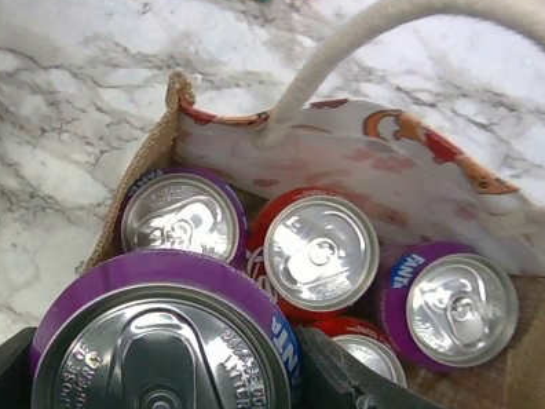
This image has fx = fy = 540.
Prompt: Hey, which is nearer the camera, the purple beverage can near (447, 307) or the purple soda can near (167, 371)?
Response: The purple soda can.

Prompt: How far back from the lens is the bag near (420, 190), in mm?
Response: Roughly 262mm.

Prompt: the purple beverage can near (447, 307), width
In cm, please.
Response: Roughly 6.5cm.

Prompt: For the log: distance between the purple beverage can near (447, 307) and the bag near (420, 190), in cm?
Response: Roughly 5.8cm.

